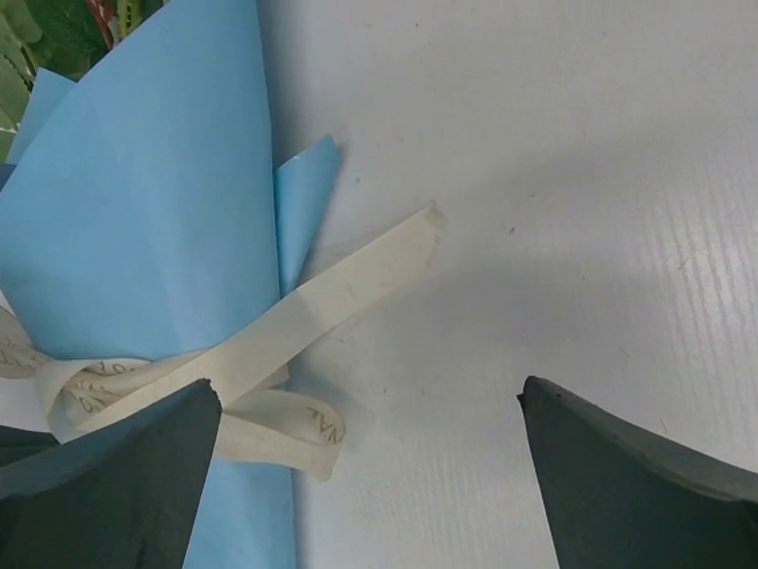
[request] Is a leftward sweep from the image centre the one that risks meeting the bouquet at (146,238)?
[reply] yes
[request] Which should a helper touch first if told to work through the objects from left to right in this photo, the bouquet at (146,238) or the cream ribbon at (271,426)?
[reply] the bouquet
